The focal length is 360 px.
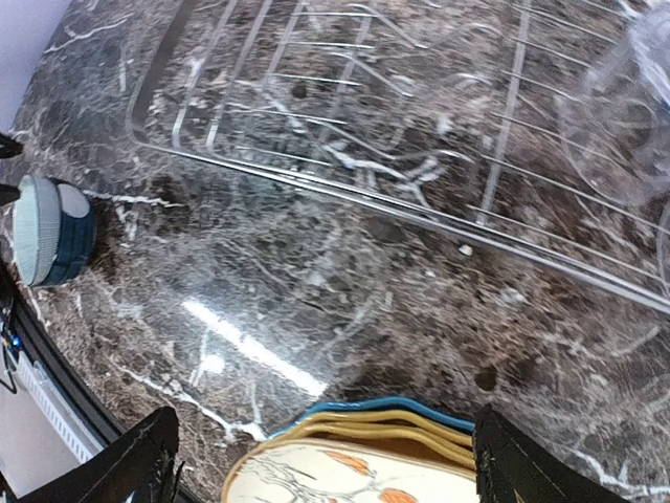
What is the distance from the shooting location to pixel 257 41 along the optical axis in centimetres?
27.9

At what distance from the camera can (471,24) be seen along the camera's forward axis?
21.8cm

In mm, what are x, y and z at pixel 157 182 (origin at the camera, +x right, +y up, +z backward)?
(-155, 64, -304)

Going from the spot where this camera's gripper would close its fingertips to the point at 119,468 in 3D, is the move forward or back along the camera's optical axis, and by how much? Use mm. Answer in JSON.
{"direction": "back", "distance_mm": 33}

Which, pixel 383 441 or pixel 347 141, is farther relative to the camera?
pixel 347 141

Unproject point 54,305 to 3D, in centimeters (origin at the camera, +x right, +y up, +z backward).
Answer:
(-33.9, -6.6, -35.9)

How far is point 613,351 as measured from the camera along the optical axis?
17.6 cm

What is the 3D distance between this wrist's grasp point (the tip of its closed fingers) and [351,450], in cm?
7.1

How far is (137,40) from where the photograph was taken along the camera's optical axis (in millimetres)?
341

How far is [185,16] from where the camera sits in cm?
31.6

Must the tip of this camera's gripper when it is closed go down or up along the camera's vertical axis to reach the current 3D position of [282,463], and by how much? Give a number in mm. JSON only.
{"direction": "down", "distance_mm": 67}

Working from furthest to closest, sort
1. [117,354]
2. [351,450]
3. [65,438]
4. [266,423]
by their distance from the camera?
1. [65,438]
2. [117,354]
3. [266,423]
4. [351,450]

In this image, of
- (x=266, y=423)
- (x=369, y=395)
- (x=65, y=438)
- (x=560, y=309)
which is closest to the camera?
(x=560, y=309)

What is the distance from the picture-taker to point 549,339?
0.635 feet

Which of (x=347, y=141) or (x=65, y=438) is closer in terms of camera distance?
(x=347, y=141)

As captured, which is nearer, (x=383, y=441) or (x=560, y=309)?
(x=383, y=441)

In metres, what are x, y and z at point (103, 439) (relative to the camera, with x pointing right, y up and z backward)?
(-0.255, -0.215, -0.319)

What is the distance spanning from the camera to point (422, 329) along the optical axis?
221 millimetres

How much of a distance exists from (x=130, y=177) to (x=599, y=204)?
1.310 feet

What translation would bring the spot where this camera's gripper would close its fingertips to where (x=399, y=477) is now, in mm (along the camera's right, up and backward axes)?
(37, -60, -60)

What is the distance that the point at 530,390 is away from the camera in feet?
0.638

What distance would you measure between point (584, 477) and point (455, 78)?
24.4 centimetres

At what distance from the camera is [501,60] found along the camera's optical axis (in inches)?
8.29

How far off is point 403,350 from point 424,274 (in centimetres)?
5.2

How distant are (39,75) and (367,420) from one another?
2.356ft

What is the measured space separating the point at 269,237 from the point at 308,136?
8.0 cm

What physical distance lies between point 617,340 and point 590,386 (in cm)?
3.5
